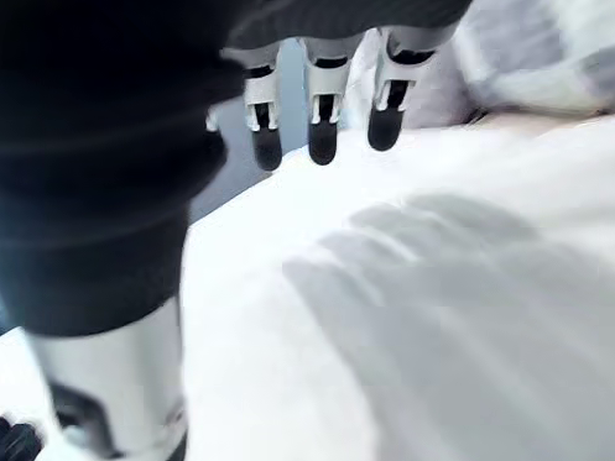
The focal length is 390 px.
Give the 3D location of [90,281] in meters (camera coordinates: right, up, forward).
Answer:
(-0.037, -0.009, 0.063)

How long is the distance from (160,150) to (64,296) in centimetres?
3.1

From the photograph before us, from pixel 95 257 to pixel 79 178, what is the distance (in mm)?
15

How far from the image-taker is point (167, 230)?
0.07 meters

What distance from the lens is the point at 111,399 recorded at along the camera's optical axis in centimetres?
7.8

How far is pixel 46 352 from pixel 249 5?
0.07 m

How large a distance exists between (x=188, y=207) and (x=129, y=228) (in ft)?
0.04

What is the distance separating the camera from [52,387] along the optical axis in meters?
0.08

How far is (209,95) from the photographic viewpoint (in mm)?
60

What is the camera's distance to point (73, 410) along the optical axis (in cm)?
7.8

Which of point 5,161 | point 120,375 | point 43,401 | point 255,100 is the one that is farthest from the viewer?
point 43,401

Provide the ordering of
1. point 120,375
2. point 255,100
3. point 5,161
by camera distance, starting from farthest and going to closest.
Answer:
point 255,100
point 120,375
point 5,161

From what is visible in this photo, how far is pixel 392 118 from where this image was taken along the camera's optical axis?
18.8cm

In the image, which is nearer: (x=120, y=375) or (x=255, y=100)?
(x=120, y=375)

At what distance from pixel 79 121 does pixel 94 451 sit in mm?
75

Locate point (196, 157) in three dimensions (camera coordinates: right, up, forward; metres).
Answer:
(-0.019, 0.012, 0.064)

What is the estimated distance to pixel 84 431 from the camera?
0.263 ft

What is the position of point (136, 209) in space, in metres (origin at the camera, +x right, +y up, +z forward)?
(-0.027, 0.003, 0.058)

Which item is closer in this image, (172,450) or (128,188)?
(128,188)

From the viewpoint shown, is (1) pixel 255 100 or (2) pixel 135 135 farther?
(1) pixel 255 100

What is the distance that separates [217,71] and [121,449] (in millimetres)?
82

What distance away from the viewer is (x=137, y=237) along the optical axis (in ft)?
0.21

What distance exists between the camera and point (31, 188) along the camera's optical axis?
5.1 cm
